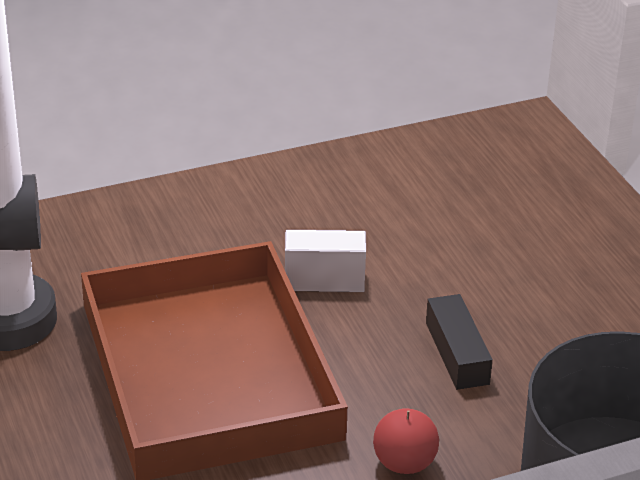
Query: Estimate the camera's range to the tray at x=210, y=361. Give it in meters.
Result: About 1.76 m.
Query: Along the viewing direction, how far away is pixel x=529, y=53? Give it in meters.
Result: About 4.06 m.
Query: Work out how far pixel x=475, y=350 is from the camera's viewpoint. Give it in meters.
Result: About 1.73 m.
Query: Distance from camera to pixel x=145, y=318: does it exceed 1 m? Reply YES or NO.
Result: YES.
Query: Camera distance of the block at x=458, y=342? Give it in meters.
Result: About 1.74 m.
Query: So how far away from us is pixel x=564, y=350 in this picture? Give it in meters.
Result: About 1.62 m.
